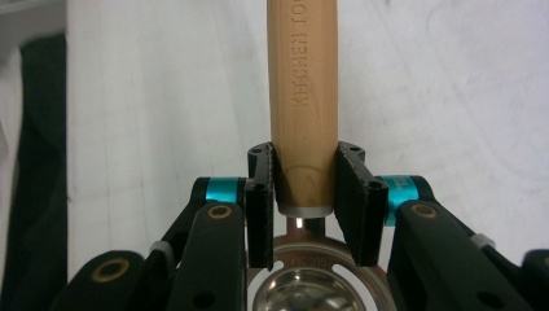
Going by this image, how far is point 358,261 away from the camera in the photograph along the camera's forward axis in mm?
78

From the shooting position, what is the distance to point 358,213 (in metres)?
0.08

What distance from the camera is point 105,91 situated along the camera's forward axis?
0.699 ft

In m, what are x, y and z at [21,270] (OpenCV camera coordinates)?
(-0.159, 0.072, 0.176)

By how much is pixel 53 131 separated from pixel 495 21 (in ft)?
1.14

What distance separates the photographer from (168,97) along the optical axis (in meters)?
0.21

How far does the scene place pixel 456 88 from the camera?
0.19 metres

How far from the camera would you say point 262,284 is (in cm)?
9.3

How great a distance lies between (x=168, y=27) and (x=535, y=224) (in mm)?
285

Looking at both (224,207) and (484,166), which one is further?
(484,166)

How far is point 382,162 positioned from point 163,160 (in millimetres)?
145

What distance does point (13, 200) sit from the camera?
0.19 metres

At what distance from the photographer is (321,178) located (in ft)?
0.29

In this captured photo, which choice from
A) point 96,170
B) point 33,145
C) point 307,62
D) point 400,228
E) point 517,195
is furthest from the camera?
point 33,145

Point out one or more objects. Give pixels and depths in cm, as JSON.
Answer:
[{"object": "round steel bowl", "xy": [317, 285], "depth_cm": 9.0}]

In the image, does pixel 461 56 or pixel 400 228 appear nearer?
pixel 400 228

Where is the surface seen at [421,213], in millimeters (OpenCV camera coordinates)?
(35, 14, 67)

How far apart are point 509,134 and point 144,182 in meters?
0.24
